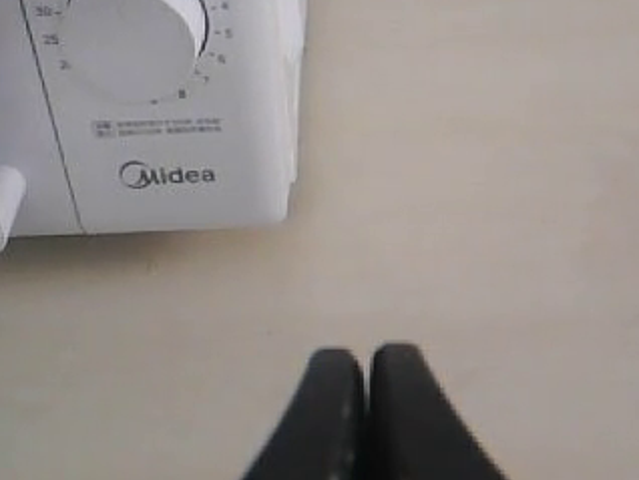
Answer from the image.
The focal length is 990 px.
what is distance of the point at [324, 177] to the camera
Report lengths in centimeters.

Looks like 44.8 cm.

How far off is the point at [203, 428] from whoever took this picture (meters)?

It's about 0.341 m away.

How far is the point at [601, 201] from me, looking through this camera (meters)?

Roughly 0.422 m.

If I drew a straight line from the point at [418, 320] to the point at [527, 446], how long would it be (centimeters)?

Just about 6.7 cm.

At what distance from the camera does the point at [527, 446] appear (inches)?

It's roughly 12.8 in from the lens.

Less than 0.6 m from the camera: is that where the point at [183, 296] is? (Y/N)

Y.

